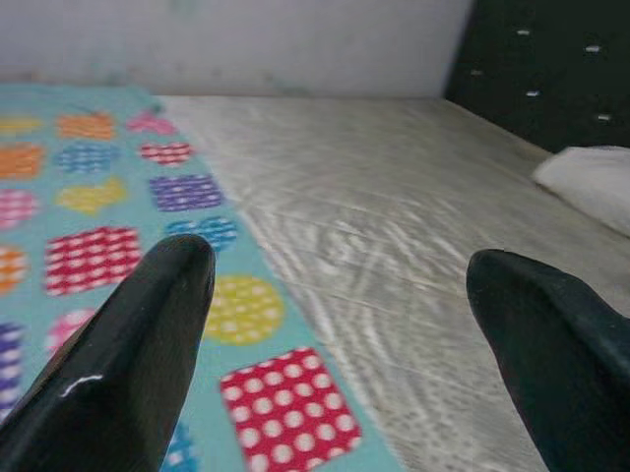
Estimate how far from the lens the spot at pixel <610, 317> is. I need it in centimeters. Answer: 6.5
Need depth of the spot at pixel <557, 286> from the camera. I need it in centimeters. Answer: 7.3
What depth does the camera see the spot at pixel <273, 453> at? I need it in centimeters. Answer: 42.9
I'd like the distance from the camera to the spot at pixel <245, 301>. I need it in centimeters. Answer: 60.1
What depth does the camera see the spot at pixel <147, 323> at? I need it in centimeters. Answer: 6.5
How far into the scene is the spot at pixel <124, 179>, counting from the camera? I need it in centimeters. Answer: 81.5
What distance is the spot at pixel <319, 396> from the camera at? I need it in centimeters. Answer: 49.3
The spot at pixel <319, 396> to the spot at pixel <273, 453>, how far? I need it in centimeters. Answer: 8.9
